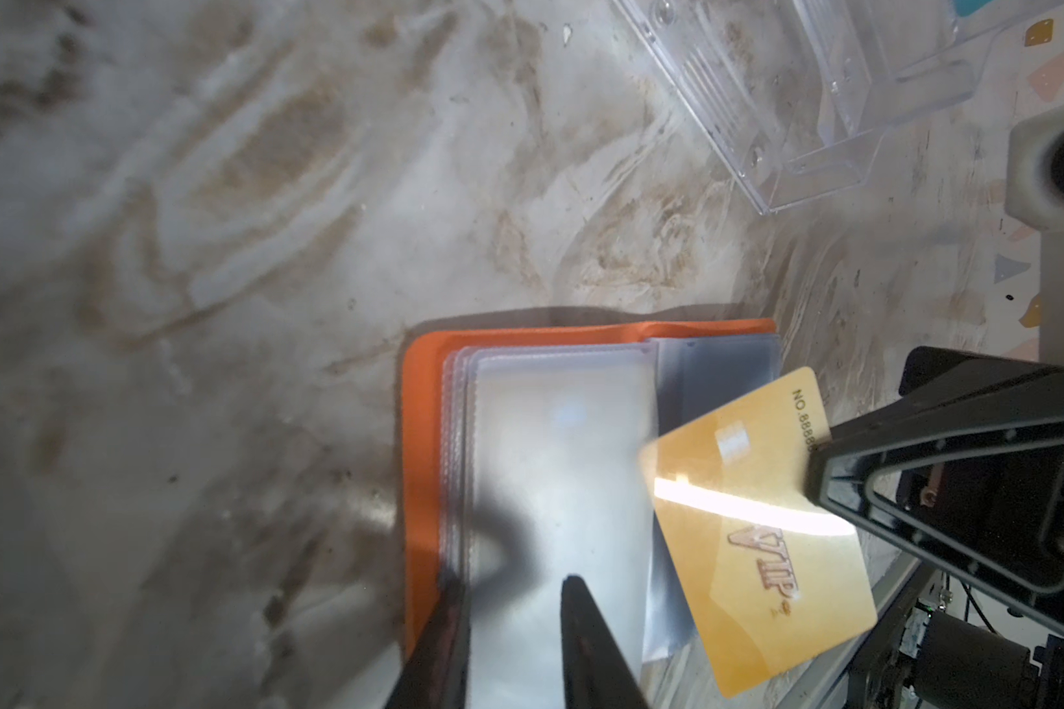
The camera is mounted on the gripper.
1. Would you mind estimating how wide the gold card is? Reply in plain English.
A grasp on the gold card requires a jaw opening of about 1.9 inches.
2. Looking at this picture, how long is the gold card? Reply in plain English.
The overall length of the gold card works out to 3.2 inches.
